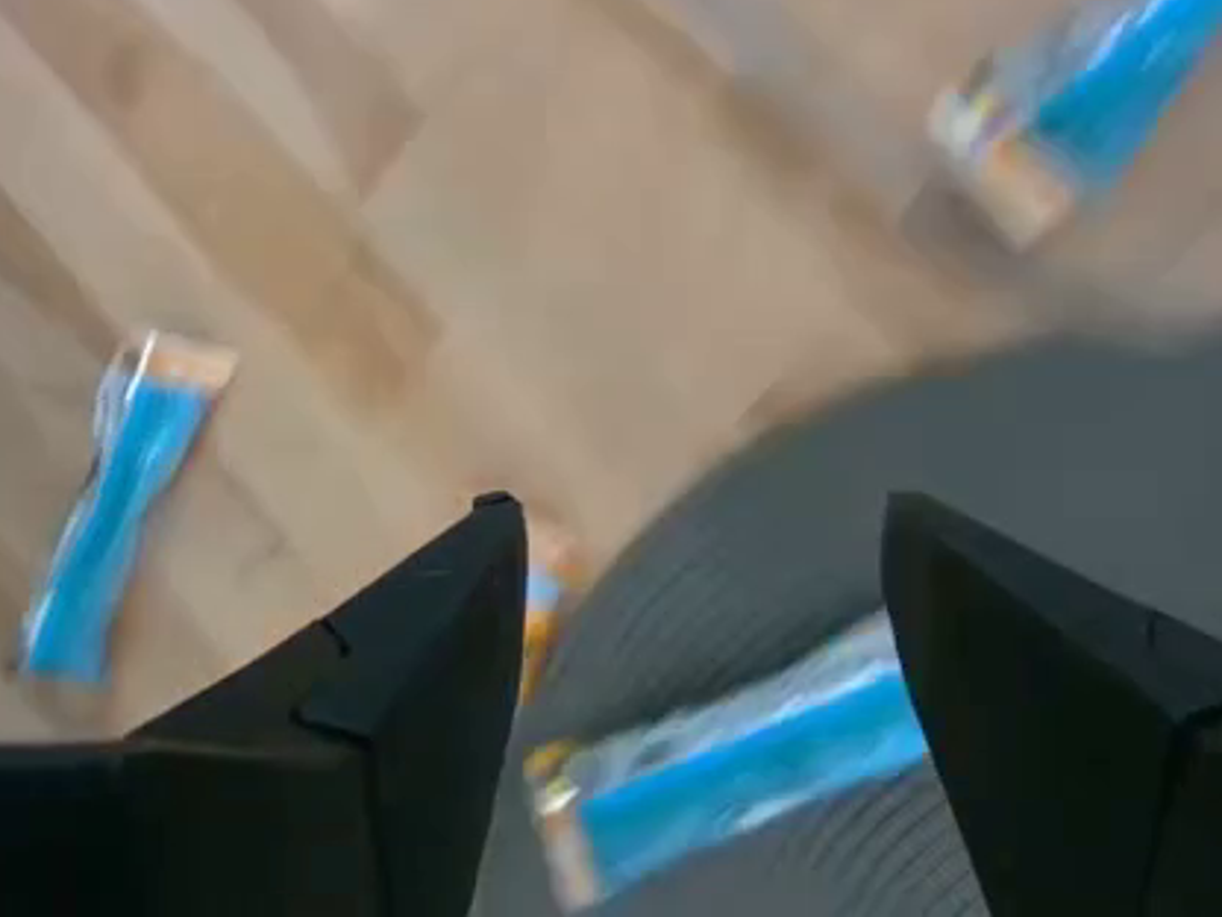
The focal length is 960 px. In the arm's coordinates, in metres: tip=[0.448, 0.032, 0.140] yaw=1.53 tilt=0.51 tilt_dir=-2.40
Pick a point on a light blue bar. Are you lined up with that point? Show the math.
Light blue bar: pixel (727, 739)
Where the gripper would land: (888, 456)
Gap right in the image ~ -0.039 m
Gap up in the image ~ -0.075 m
Image right, in the arm's axes = (cos(yaw), sin(yaw)) = (cos(1.53), sin(1.53)) = (0.041, 0.999)
Image up, in the arm's axes = (-sin(yaw), cos(yaw)) = (-0.999, 0.041)
Move = gap right * image right + gap up * image up = -0.039 * (0.041, 0.999) + (-0.075) * (-0.999, 0.041) = (0.073, -0.042) m
Target = tip + move = (0.448, 0.032) + (0.073, -0.042) = (0.521, -0.010) m
Distance to move = sqrt(0.073**2 + (-0.042)**2) = 0.084 m
Lined up (within 0.02 m)? 0.084 >= 0.02, so no
